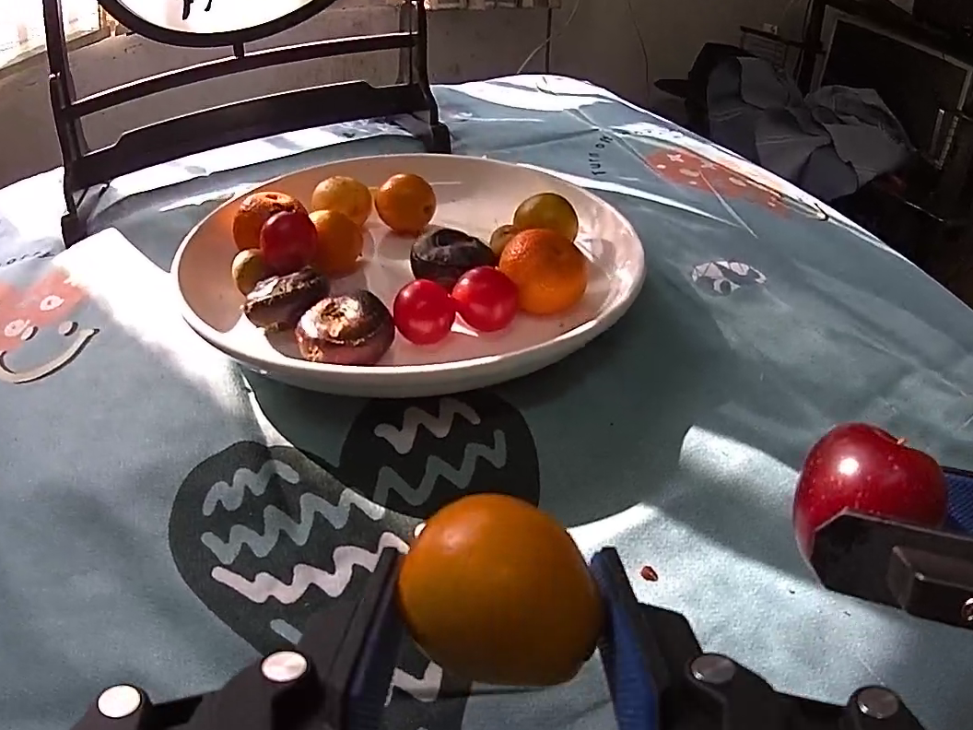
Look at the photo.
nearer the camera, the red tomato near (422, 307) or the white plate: The red tomato.
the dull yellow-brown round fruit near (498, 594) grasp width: 40 mm.
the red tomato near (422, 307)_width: 29 mm.
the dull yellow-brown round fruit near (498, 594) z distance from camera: 93 mm.
